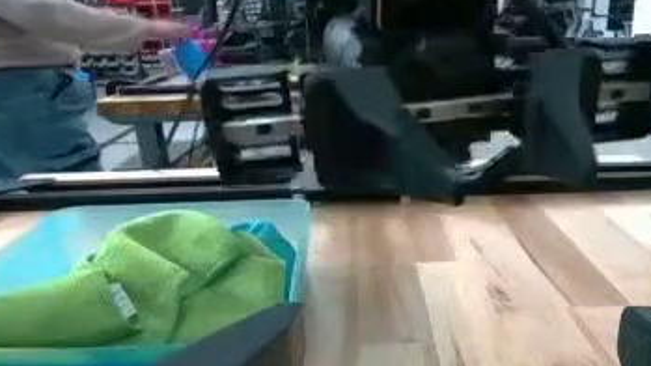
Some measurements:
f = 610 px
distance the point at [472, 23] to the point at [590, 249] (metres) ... 0.335
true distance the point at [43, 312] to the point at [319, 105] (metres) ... 0.204
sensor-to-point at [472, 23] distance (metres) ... 0.253
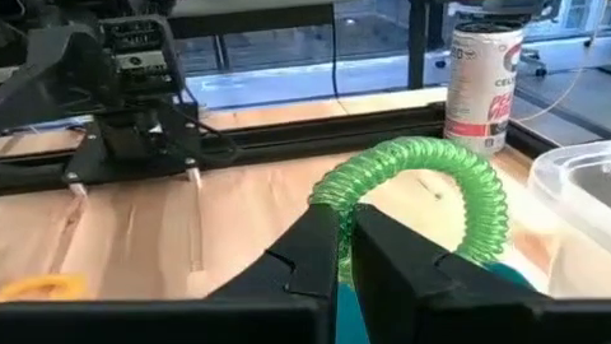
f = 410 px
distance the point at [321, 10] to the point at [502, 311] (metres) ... 0.731
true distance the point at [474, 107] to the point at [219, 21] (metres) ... 0.444
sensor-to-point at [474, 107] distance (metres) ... 0.409
